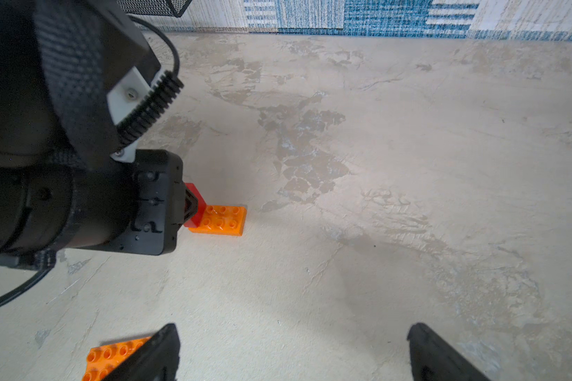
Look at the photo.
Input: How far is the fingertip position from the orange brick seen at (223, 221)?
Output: 19.7 cm.
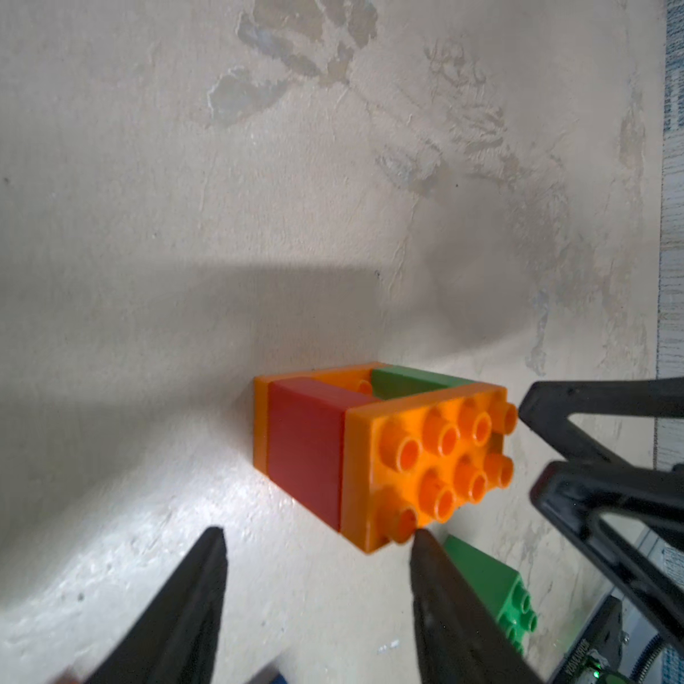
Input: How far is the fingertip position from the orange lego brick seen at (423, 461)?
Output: 3.4 cm.
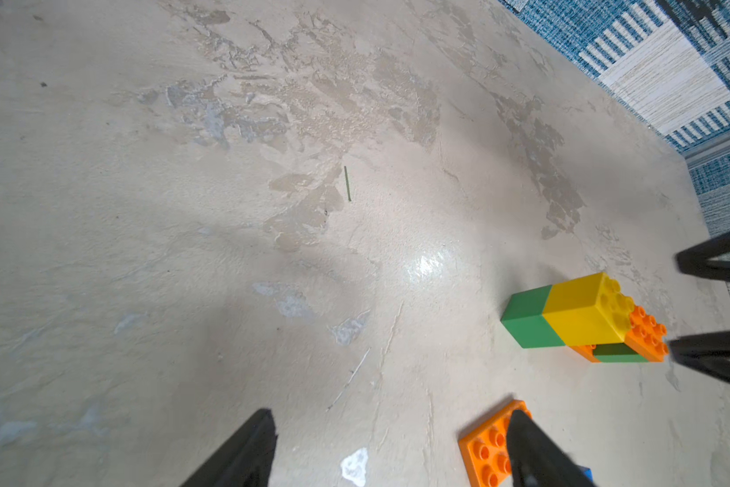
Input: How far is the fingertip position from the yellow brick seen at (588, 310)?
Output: 16.0 cm.
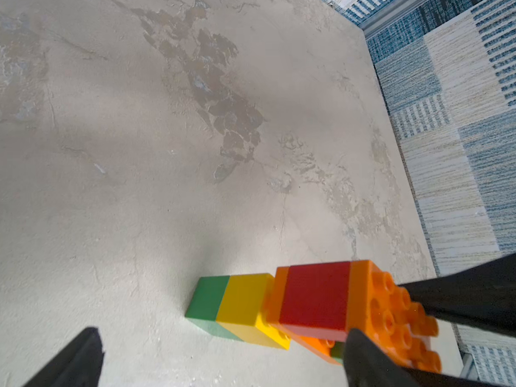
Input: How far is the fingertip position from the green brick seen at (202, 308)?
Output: 11.7 cm.
